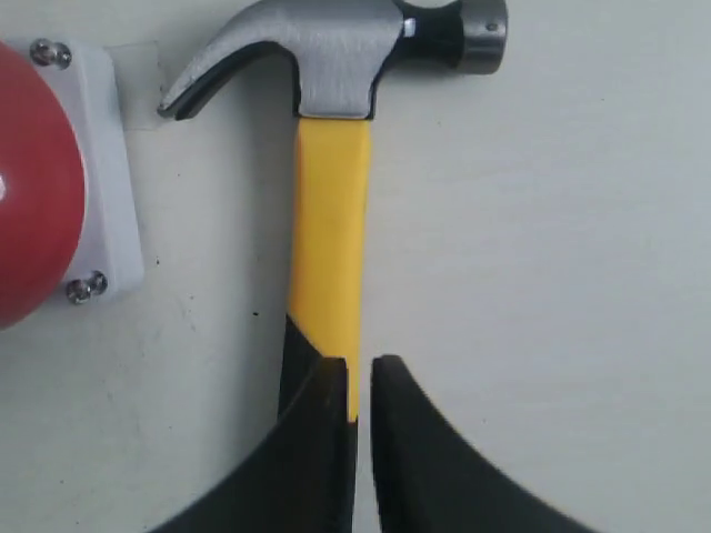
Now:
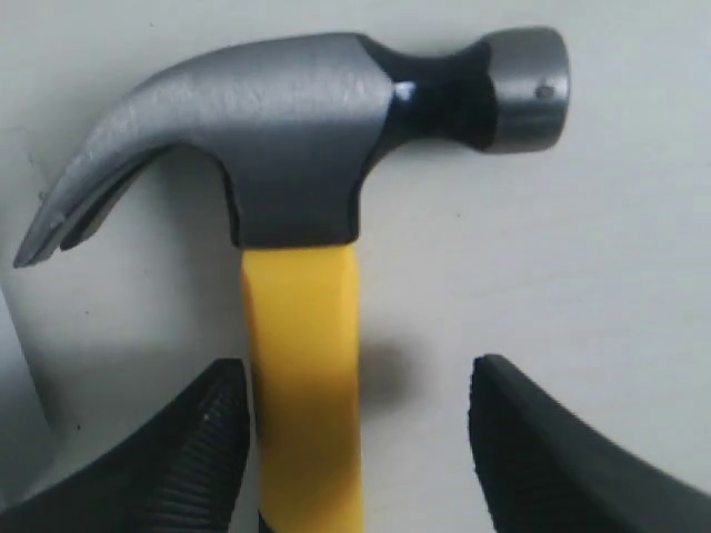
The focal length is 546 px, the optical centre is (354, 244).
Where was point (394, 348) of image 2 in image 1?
[388, 218]
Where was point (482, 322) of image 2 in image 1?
[449, 203]
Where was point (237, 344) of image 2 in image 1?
[279, 207]
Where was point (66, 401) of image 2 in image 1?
[153, 240]
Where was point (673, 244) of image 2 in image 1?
[577, 157]
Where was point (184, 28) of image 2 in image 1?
out of view
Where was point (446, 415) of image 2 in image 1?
[419, 271]
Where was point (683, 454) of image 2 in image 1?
[583, 314]
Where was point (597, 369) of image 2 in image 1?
[524, 243]
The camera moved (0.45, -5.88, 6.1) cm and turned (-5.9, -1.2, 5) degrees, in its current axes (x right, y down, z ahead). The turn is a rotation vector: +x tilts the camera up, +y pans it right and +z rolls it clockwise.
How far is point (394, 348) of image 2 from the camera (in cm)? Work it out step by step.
Match in image 1: (388, 218)
Lens distortion: small
Corrected for the turn = (388, 218) rotated by (5.9, 1.2, -5) degrees = (395, 158)
Parallax in y = 158 - 348 = -190 px
Pixels from centre = 158 - 244 = -86 px
Depth = (focal length * move down - pixels from centre * move ahead) / parallax = (546 * (-5.88) - (-86) * 6.1) / (-190) = (-3210.48 - (-524.6)) / (-190) = -2685.88 / (-190) = 14.1 cm
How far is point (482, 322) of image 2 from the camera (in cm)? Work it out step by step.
Match in image 1: (449, 203)
Lens distortion: small
Corrected for the turn = (449, 203) rotated by (5.9, 1.2, -5) degrees = (456, 137)
Parallax in y = 137 - 322 = -185 px
Pixels from centre = 137 - 244 = -107 px
Depth = (focal length * move down - pixels from centre * move ahead) / parallax = (546 * (-5.88) - (-107) * 6.1) / (-185) = (-3210.48 - (-652.7)) / (-185) = -2557.78 / (-185) = 13.8 cm
